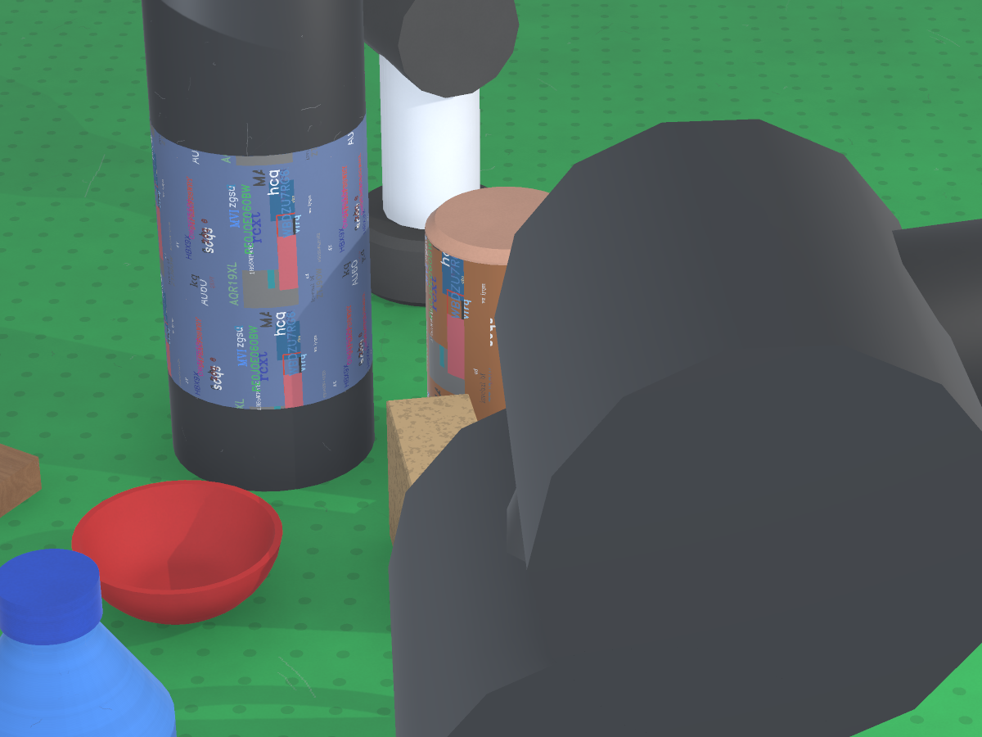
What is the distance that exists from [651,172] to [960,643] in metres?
0.134

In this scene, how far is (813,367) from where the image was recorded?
546mm

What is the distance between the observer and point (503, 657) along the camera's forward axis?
0.591m

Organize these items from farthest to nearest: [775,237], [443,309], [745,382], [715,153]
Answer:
1. [443,309]
2. [715,153]
3. [775,237]
4. [745,382]

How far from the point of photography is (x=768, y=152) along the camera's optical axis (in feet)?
2.062

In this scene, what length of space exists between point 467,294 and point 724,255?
45.8 cm

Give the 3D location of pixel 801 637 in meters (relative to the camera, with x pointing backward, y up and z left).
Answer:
(-0.580, -0.060, -0.069)

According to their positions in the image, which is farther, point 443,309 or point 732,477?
point 443,309

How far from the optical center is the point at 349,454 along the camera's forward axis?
3.641ft

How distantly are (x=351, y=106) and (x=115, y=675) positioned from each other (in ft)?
1.152

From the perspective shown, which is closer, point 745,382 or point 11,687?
point 745,382

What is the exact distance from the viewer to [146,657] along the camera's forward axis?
0.995 m

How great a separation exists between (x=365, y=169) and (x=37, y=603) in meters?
0.374

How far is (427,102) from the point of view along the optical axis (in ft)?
3.961

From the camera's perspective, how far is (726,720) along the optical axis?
1.936 feet

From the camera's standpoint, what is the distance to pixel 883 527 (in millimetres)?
567

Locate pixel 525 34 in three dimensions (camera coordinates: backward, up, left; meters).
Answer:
(-1.546, 0.198, -0.021)

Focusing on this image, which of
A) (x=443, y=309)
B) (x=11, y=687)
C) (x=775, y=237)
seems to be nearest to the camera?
(x=775, y=237)

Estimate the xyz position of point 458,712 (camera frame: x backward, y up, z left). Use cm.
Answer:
(-58.9, -7.8, 0.7)

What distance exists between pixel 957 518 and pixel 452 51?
655 mm

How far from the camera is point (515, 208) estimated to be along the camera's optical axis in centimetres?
105.8

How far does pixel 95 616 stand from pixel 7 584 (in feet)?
0.086

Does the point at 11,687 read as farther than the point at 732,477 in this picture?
Yes
